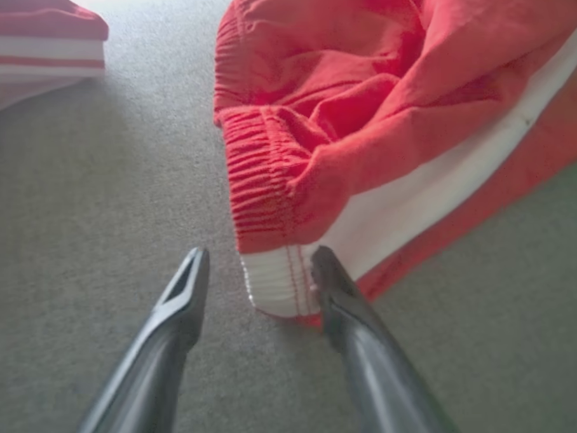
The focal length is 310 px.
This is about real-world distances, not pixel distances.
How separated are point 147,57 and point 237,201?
0.131 meters

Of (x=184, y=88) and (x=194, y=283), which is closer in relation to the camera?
(x=194, y=283)

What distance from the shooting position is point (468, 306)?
0.128 meters

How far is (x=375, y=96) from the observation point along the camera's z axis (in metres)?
0.128

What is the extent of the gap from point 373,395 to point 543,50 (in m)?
0.180

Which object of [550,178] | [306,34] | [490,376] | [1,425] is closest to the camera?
[1,425]

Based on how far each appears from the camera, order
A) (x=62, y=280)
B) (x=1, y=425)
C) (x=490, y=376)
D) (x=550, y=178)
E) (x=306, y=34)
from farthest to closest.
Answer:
(x=550, y=178) > (x=306, y=34) > (x=490, y=376) > (x=62, y=280) > (x=1, y=425)

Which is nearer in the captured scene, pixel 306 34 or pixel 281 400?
pixel 281 400

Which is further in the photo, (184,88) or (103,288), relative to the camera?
(184,88)

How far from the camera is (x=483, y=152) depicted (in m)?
0.130

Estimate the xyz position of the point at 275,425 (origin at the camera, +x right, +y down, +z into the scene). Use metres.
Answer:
(-0.004, 0.065, 0.093)

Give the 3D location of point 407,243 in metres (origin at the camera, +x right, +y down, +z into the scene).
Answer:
(0.046, 0.011, 0.126)

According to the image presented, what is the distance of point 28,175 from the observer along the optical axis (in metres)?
0.115

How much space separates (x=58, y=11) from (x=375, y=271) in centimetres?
17.9

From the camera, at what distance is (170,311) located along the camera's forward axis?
75 mm

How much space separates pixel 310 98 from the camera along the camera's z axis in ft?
0.429

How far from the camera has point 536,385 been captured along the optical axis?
0.121m

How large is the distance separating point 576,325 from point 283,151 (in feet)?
0.486

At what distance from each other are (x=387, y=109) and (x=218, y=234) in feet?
0.263

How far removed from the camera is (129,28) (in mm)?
188

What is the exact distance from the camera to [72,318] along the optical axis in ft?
0.303

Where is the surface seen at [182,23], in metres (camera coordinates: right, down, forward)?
(-0.070, -0.127, 0.201)

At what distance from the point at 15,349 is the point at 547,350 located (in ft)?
0.639
